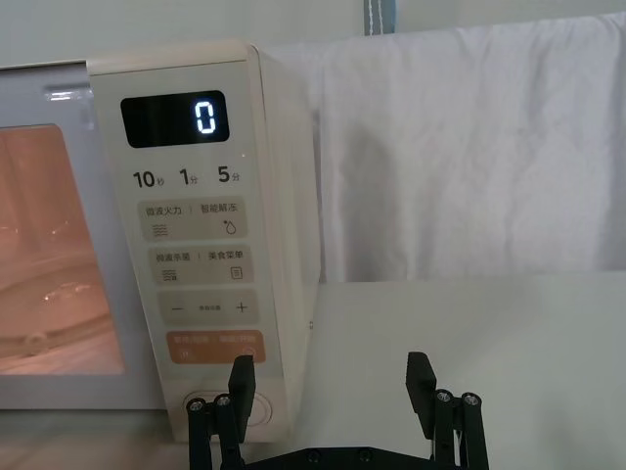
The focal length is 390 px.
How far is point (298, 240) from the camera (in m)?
0.301
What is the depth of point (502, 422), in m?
0.272
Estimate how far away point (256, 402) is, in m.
0.239
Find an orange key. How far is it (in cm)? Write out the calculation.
Pixel: (211, 346)
Edges: (168, 347), (264, 347)
Span in pixels = 264 - 168 = 96 px
True span: about 5.8 cm
Distance = focal length * true span / span in pixels = 390 * 5.8 / 96 = 23.6 cm
